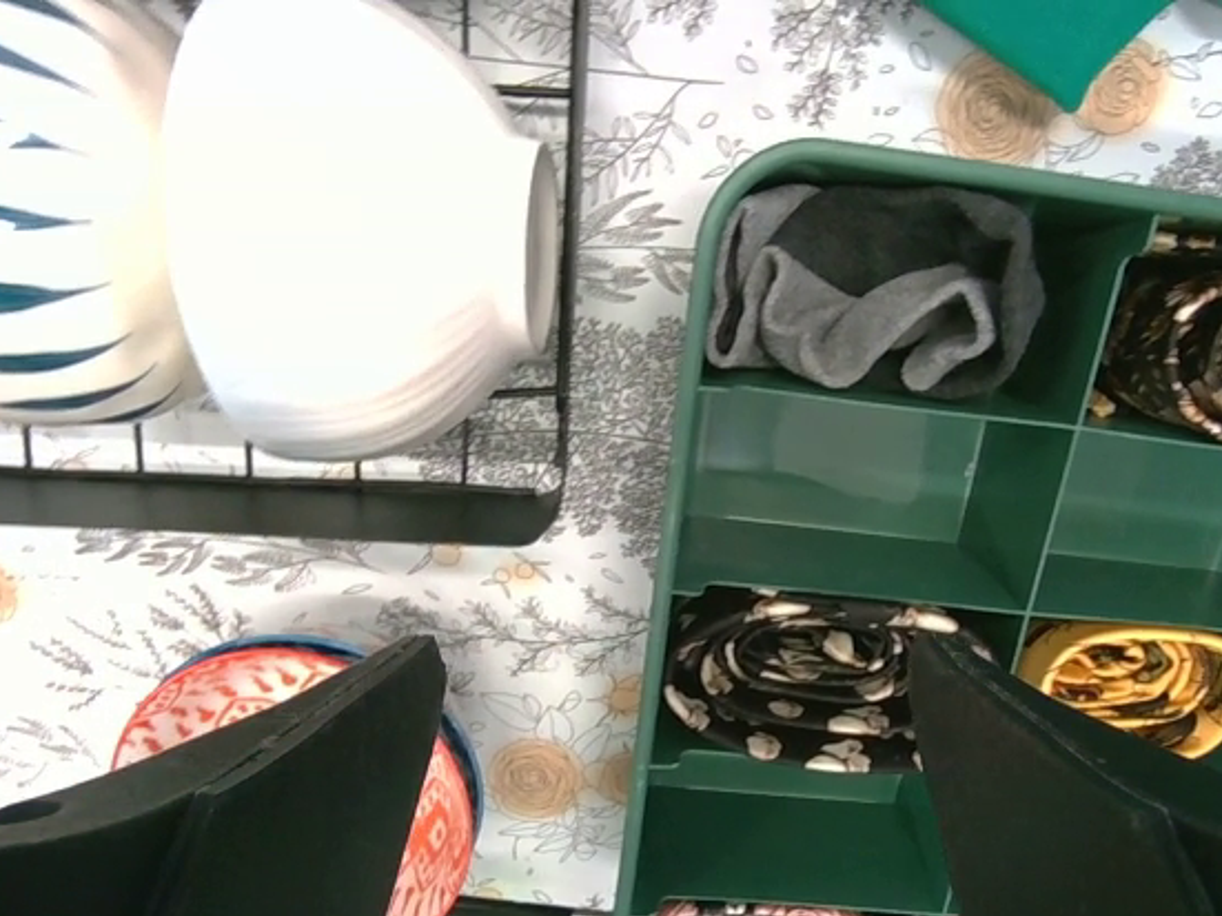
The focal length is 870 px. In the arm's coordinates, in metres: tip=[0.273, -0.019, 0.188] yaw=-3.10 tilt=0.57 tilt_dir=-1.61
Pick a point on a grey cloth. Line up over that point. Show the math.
Grey cloth: pixel (883, 278)
Where the gripper would land: (660, 510)
Gap right in the image ≈ 0.068 m
Gap up in the image ≈ 0.060 m
Image right, in the arm's axes = (cos(yaw), sin(yaw)) = (cos(-3.10), sin(-3.10)) = (-0.999, -0.042)
Image up, in the arm's axes = (-sin(yaw), cos(yaw)) = (0.042, -0.999)
Move = gap right * image right + gap up * image up = 0.068 * (-0.999, -0.042) + 0.060 * (0.042, -0.999) = (-0.065, -0.063) m
Target = tip + move = (0.273, -0.019) + (-0.065, -0.063) = (0.208, -0.082) m
Distance to move = sqrt((-0.065)^2 + (-0.063)^2) = 0.091 m
Lined up before the move (within 0.02 m)? 0.091 >= 0.02, so no
